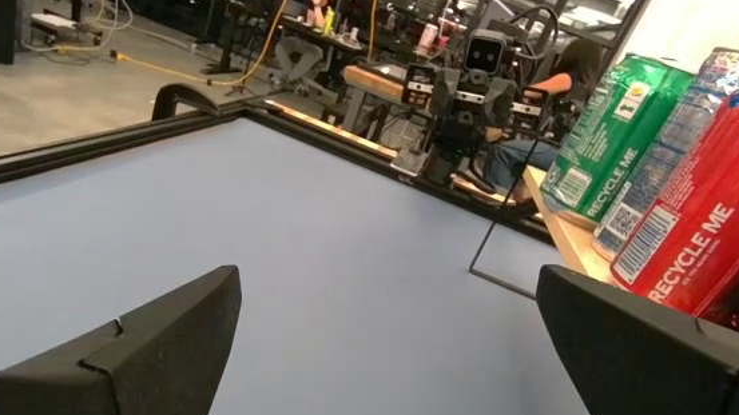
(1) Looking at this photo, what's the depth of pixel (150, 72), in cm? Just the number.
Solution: 370.0
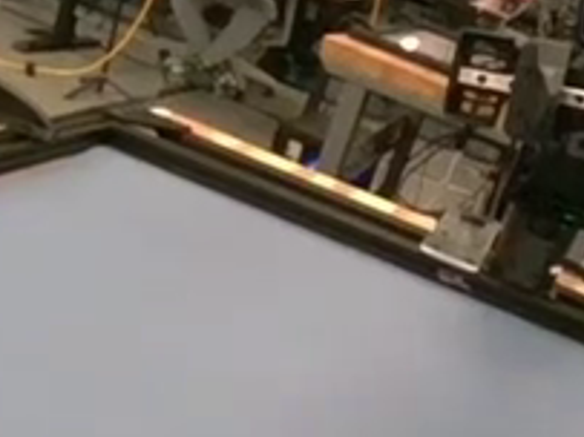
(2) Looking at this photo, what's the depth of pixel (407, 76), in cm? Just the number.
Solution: 197.1
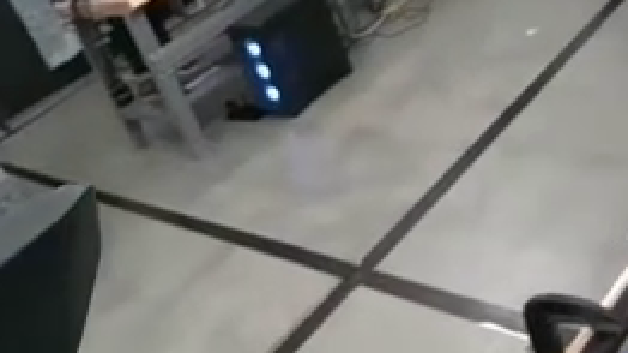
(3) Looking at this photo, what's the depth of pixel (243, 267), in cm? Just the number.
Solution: 275.3
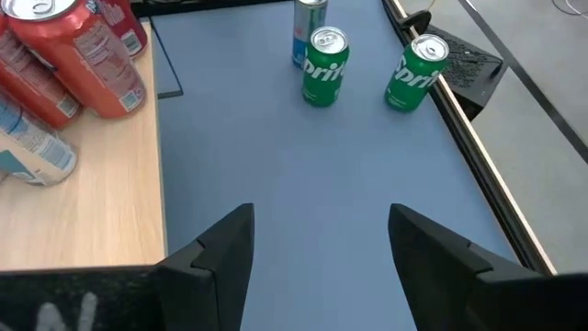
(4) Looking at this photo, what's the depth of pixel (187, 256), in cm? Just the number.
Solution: 6.7
